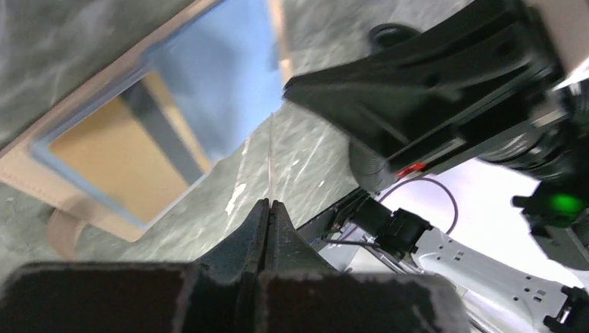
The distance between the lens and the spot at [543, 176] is 0.23 metres.
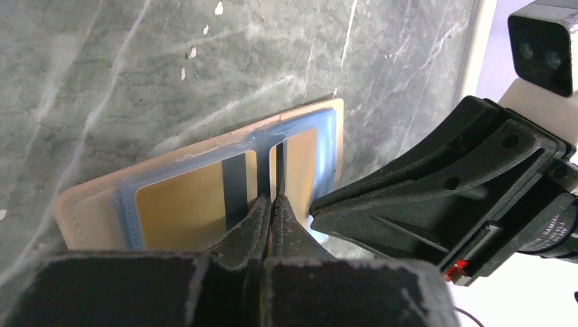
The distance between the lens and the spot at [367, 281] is 0.03 metres.
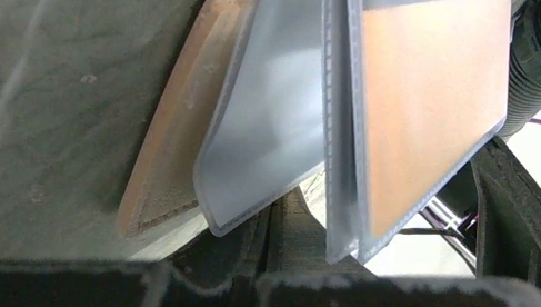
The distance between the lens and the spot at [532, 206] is 0.12 metres.
